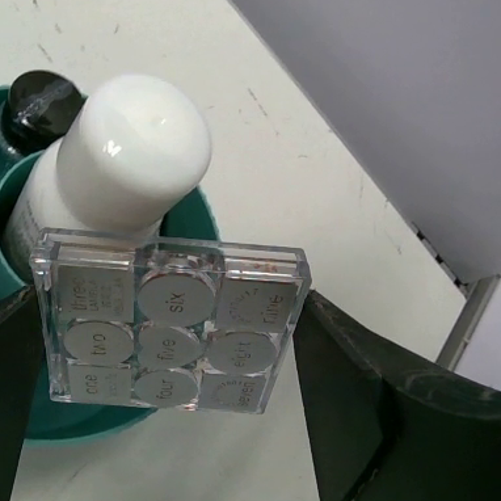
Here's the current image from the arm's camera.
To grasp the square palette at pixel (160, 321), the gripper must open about 68 mm.
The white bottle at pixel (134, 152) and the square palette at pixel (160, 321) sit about 45 mm from each other.
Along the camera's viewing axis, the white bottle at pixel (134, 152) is 125 mm out.
